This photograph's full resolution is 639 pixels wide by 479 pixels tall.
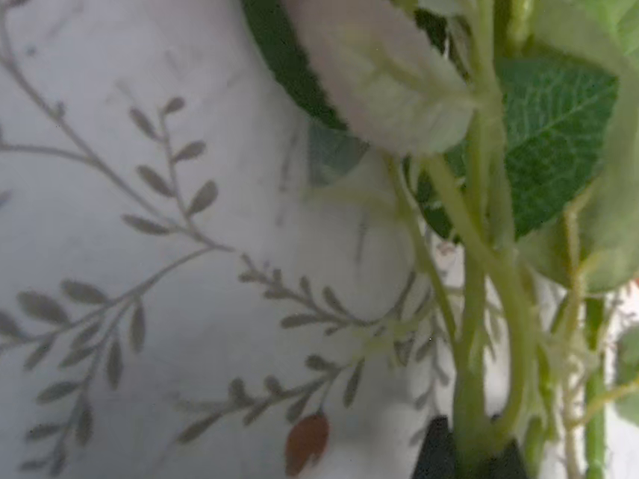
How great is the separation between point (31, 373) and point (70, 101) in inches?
1.45

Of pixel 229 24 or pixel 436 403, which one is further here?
pixel 436 403

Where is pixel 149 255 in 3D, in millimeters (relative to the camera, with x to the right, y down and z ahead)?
(-25, 1, 92)

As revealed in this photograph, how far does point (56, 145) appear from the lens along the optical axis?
0.087 metres

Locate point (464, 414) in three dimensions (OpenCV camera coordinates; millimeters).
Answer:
(24, 27, 84)

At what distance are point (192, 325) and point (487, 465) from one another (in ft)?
0.173

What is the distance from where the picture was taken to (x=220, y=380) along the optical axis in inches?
3.85

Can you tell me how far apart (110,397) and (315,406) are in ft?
0.108

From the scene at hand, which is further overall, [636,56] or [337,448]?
[337,448]

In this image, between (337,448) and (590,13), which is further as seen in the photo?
(337,448)

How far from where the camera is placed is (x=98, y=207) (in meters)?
0.089

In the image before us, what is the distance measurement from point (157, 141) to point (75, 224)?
1.6 centimetres

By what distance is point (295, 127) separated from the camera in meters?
0.097

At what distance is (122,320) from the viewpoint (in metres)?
0.092

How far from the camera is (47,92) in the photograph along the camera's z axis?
0.281ft

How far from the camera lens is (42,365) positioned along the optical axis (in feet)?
0.294

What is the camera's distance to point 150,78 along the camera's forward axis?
8.9 centimetres

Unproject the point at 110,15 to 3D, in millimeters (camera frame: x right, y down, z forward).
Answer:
(-31, -33, 87)

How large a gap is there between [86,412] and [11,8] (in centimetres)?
5.6

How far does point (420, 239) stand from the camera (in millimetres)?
106
